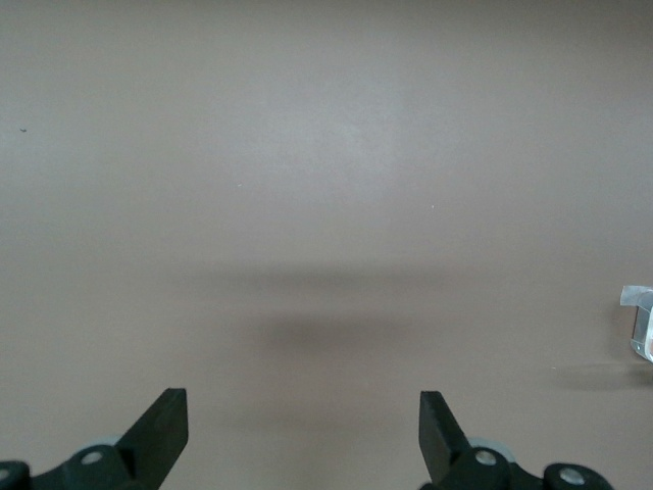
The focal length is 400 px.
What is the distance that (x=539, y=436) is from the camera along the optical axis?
0.61m

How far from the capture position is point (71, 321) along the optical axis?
59.1 centimetres

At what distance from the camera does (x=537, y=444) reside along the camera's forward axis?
61.1 centimetres

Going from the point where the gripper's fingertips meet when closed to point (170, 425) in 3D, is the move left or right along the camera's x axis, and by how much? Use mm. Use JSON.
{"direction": "left", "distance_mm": 45}

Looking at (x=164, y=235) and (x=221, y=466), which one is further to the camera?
(x=221, y=466)

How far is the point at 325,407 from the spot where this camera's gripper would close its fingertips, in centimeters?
47.8

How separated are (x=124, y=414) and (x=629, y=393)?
776 millimetres

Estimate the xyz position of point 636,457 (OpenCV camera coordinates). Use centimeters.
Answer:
(47.7, 32.4, 61.3)

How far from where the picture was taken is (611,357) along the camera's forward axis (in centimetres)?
59.0

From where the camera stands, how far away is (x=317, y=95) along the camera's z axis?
1.770ft

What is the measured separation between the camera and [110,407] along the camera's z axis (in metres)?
0.61

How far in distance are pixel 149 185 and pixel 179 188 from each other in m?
0.04

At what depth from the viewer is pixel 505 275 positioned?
0.57m

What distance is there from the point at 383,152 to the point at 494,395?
402mm

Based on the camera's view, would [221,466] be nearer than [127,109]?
No

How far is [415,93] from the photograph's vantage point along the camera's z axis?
0.54 meters

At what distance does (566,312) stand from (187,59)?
0.65 metres

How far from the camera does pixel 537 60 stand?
52.9 centimetres

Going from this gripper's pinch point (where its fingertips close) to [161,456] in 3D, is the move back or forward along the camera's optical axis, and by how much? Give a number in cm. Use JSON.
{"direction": "back", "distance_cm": 3.4}

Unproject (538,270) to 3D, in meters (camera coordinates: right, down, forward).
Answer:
(0.303, 0.030, 0.571)

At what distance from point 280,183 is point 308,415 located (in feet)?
1.17

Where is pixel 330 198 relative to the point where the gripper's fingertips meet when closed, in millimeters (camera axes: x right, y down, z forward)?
(11, -134, 396)

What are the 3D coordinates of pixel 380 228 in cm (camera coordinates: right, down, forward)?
(7.2, -3.0, 56.6)

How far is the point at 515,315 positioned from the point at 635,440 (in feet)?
0.92
